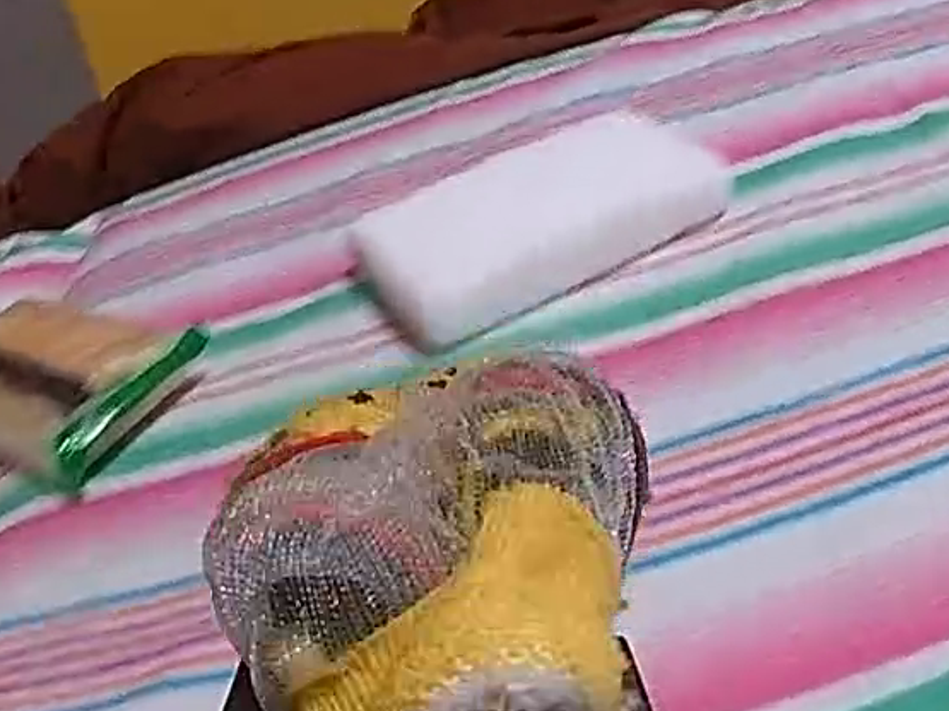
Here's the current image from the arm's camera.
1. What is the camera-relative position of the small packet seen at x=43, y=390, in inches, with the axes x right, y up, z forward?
[-4.1, -0.1, 10.7]
